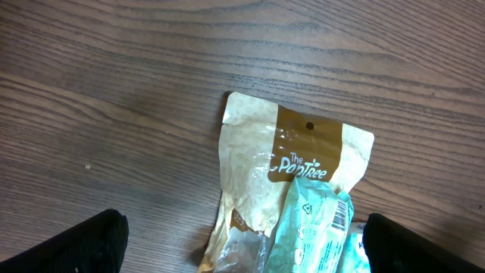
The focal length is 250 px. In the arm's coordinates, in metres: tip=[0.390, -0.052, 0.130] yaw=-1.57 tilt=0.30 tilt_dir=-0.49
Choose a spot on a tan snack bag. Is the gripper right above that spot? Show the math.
Tan snack bag: at (282, 144)
Where the gripper would land: (222, 154)
Offset right in the picture: about 0.047 m
Offset up in the picture: about 0.008 m
Picture right, in the arm's axes = (cos(yaw), sin(yaw)) = (cos(-1.57), sin(-1.57)) = (0.001, -1.000)
Picture up, in the arm's axes = (-sin(yaw), cos(yaw)) = (1.000, 0.001)
Move = offset right * picture right + offset up * picture up = 0.047 * (0.001, -1.000) + 0.008 * (1.000, 0.001) = (0.008, -0.047) m
Goal = tip + move = (0.390, -0.052) + (0.008, -0.047) = (0.398, -0.099) m
Distance to move = sqrt(0.008^2 + (-0.047)^2) = 0.048 m
Lined up (within 0.02 m)? 0.048 >= 0.02, so no
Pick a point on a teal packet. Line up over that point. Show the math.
Teal packet: at (317, 214)
Where the gripper would land: (222, 154)
Offset right in the picture: about 0.075 m
Offset up in the picture: about -0.048 m
Picture right, in the arm's axes = (cos(yaw), sin(yaw)) = (cos(-1.57), sin(-1.57)) = (0.001, -1.000)
Picture up, in the arm's axes = (-sin(yaw), cos(yaw)) = (1.000, 0.001)
Move = offset right * picture right + offset up * picture up = 0.075 * (0.001, -1.000) + (-0.048) * (1.000, 0.001) = (-0.048, -0.075) m
Goal = tip + move = (0.390, -0.052) + (-0.048, -0.075) = (0.342, -0.127) m
Distance to move = sqrt((-0.048)^2 + (-0.075)^2) = 0.089 m
Lined up already (within 0.02 m)? 0.089 >= 0.02, so no
